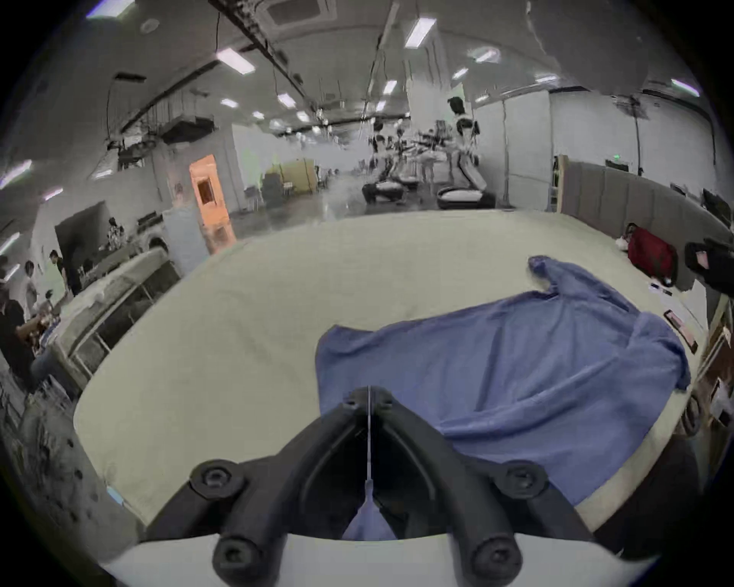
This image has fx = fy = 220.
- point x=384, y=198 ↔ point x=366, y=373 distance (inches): 146
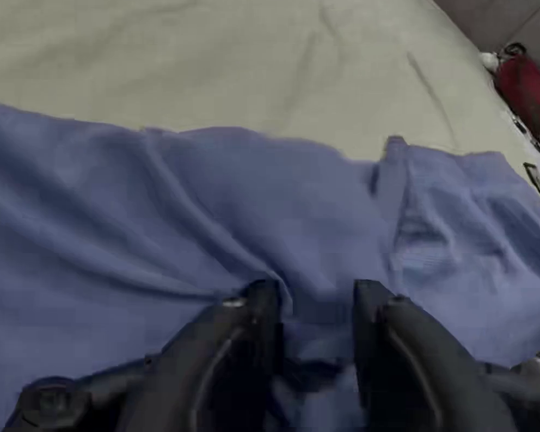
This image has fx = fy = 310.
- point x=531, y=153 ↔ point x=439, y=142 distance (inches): 16
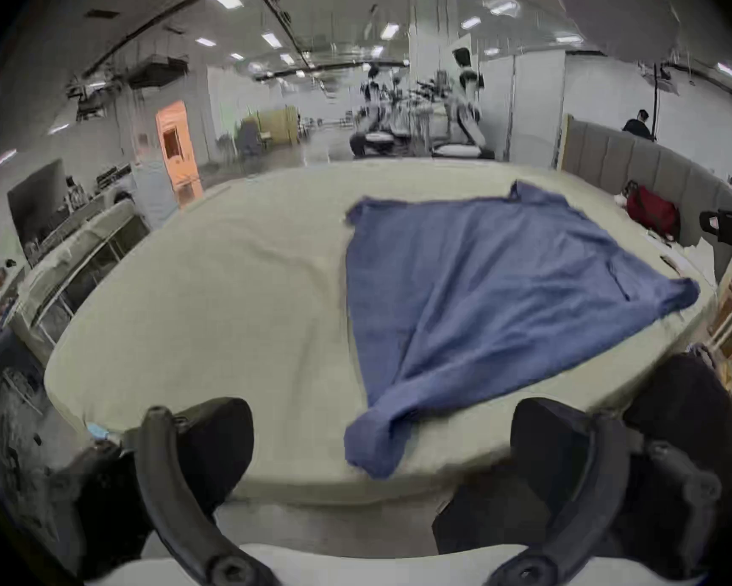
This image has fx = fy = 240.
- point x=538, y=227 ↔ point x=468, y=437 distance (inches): 16
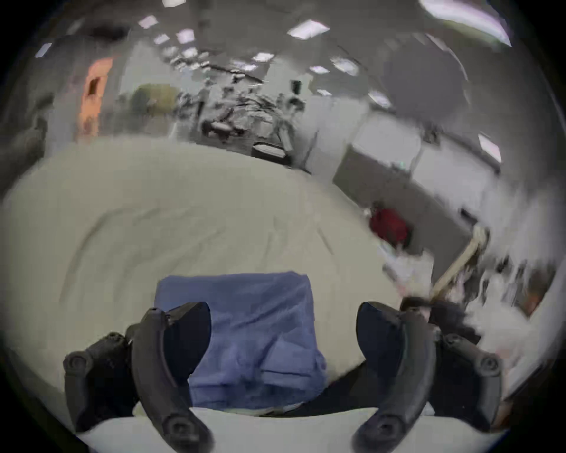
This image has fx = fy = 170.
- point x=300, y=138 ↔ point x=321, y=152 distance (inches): 38
